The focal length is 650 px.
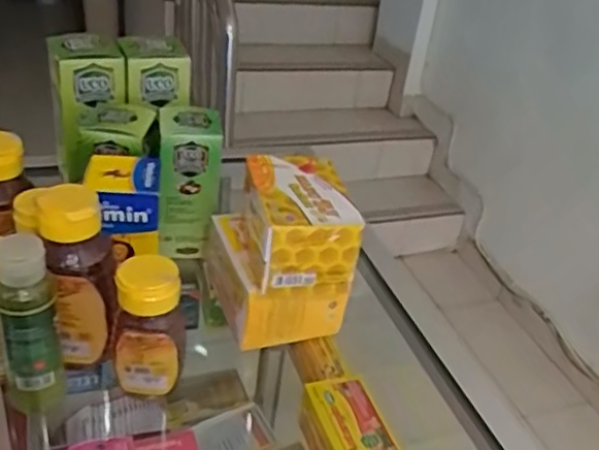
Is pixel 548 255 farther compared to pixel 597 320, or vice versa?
pixel 548 255

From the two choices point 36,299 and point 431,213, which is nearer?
point 36,299

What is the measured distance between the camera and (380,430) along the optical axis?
0.65m

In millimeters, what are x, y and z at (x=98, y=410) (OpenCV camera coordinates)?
(-204, 187, 656)

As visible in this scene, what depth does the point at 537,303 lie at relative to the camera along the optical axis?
201.3 centimetres

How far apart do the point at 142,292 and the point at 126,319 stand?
0.092ft

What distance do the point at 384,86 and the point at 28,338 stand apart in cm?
229.1

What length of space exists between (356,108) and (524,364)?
1.14 meters

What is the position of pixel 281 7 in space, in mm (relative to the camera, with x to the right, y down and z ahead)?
(-68, -839, 2500)

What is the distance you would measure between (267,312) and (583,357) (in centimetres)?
165.4

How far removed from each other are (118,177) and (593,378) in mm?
1722

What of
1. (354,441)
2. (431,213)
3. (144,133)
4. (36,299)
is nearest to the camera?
(36,299)

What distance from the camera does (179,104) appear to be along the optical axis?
0.57 m

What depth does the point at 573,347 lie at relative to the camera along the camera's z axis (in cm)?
189.6

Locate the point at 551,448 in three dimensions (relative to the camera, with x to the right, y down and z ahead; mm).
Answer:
(695, 617, 1786)

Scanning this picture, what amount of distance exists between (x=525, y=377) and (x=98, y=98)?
1732mm

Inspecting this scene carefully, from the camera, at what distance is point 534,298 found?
2.03m

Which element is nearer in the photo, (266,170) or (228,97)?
(266,170)

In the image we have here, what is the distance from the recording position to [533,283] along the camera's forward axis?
2042 mm

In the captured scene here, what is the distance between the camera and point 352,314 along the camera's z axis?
2.552 feet

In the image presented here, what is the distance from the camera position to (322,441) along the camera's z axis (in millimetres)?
646

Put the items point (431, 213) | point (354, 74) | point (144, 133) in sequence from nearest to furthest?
point (144, 133)
point (431, 213)
point (354, 74)

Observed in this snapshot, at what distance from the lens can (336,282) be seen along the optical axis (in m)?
0.48
